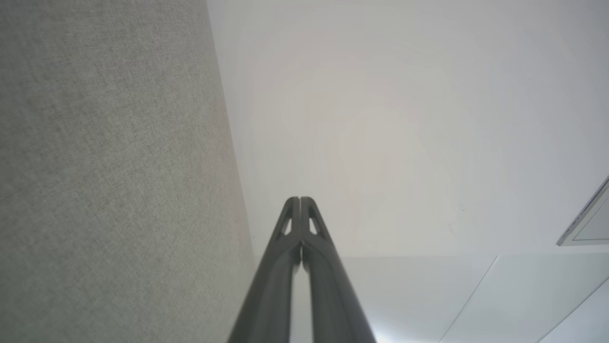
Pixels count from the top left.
[request] Estimate the camera's range to pixel (94, 50). Use centimeters. Answer in JSON.
[reply] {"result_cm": 13.7}
[request] Estimate the camera's range to pixel (230, 185). Use centimeters. Answer in JSON.
[reply] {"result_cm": 36.8}
[request] Estimate the camera's range to pixel (230, 217). Use centimeters. Answer in JSON.
[reply] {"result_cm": 36.3}
[request] Estimate the camera's range to pixel (102, 232). Use centimeters. Answer in JSON.
[reply] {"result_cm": 14.8}
[request] Estimate the camera's range to pixel (107, 166). Use centimeters. Answer in JSON.
[reply] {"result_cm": 15.1}
